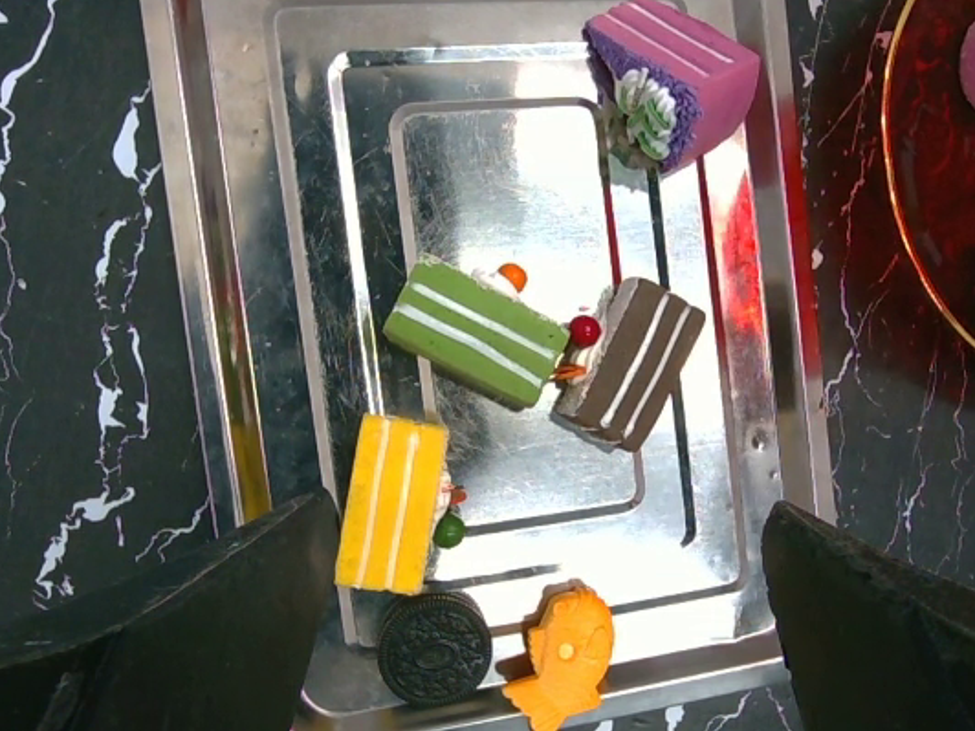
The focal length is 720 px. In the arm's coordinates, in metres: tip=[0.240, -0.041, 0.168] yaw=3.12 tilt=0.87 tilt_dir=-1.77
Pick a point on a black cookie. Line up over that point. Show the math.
Black cookie: at (435, 636)
Where the gripper would land: (476, 460)
Error right in the picture ≈ -0.018 m
Error up in the picture ≈ -0.069 m
Picture right, in the arm's axes = (cos(yaw), sin(yaw)) = (cos(3.12), sin(3.12)) = (-1.000, 0.022)
Picture up, in the arm's axes = (-sin(yaw), cos(yaw)) = (-0.022, -1.000)
Move = error right * picture right + error up * picture up = -0.018 * (-1.000, 0.022) + (-0.069) * (-0.022, -1.000) = (0.020, 0.069) m
Target = tip + move = (0.240, -0.041) + (0.020, 0.069) = (0.260, 0.028) m
Distance to move = sqrt(0.020^2 + 0.069^2) = 0.072 m
Lined up before moving (within 0.02 m)? 0.072 >= 0.02, so no
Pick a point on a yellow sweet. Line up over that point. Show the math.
Yellow sweet: at (387, 534)
Where the gripper would land: (476, 460)
Error right in the picture ≈ -0.035 m
Error up in the picture ≈ -0.026 m
Picture right, in the arm's axes = (cos(yaw), sin(yaw)) = (cos(3.12), sin(3.12)) = (-1.000, 0.022)
Picture up, in the arm's axes = (-sin(yaw), cos(yaw)) = (-0.022, -1.000)
Move = error right * picture right + error up * picture up = -0.035 * (-1.000, 0.022) + (-0.026) * (-0.022, -1.000) = (0.036, 0.025) m
Target = tip + move = (0.240, -0.041) + (0.036, 0.025) = (0.276, -0.016) m
Distance to move = sqrt(0.036^2 + 0.025^2) = 0.044 m
Lined up before moving (within 0.02 m)? 0.044 >= 0.02, so no
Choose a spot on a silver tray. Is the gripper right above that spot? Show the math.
Silver tray: at (361, 123)
Where the gripper would land: (476, 460)
Error right in the picture ≈ -0.047 m
Error up in the picture ≈ 0.135 m
Picture right, in the arm's axes = (cos(yaw), sin(yaw)) = (cos(3.12), sin(3.12)) = (-1.000, 0.022)
Picture up, in the arm's axes = (-sin(yaw), cos(yaw)) = (-0.022, -1.000)
Move = error right * picture right + error up * picture up = -0.047 * (-1.000, 0.022) + 0.135 * (-0.022, -1.000) = (0.044, -0.136) m
Target = tip + move = (0.240, -0.041) + (0.044, -0.136) = (0.284, -0.177) m
Distance to move = sqrt(0.044^2 + (-0.136)^2) = 0.143 m
Lined up (within 0.02 m)? 0.143 >= 0.02, so no
